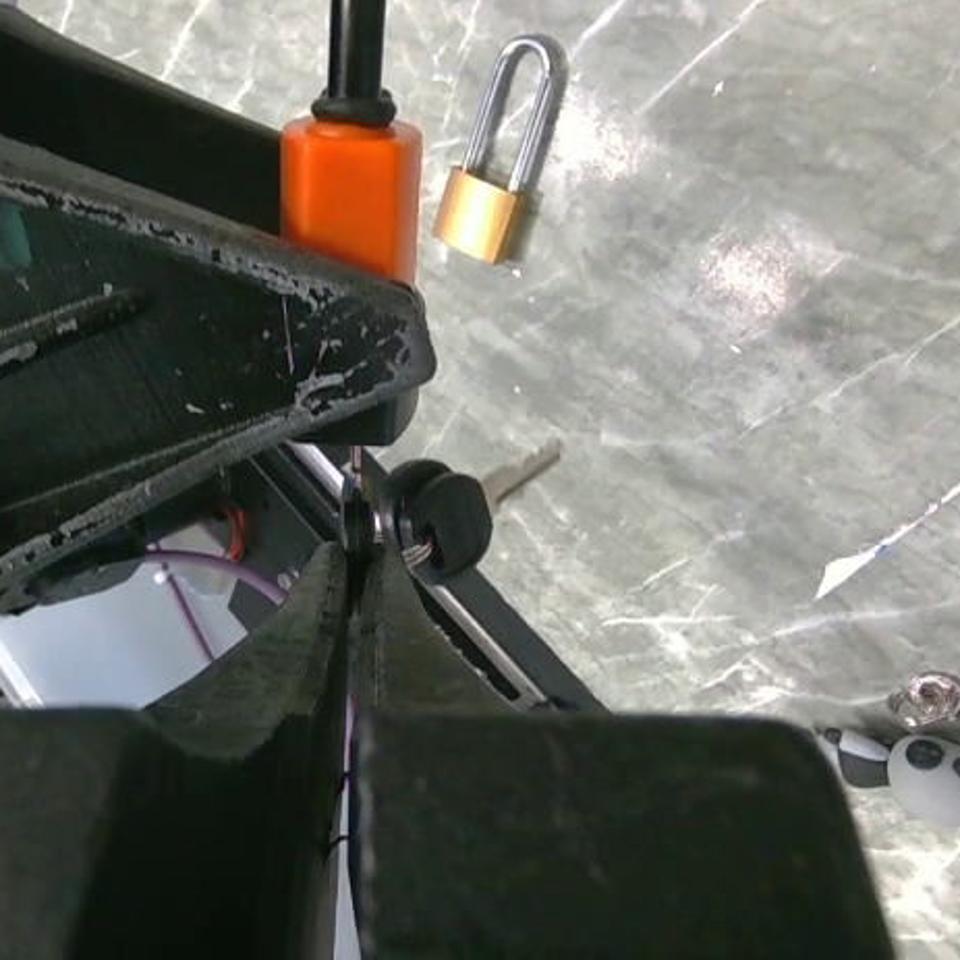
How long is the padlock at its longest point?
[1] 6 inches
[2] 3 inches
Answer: 2
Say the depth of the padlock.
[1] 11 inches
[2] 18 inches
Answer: 1
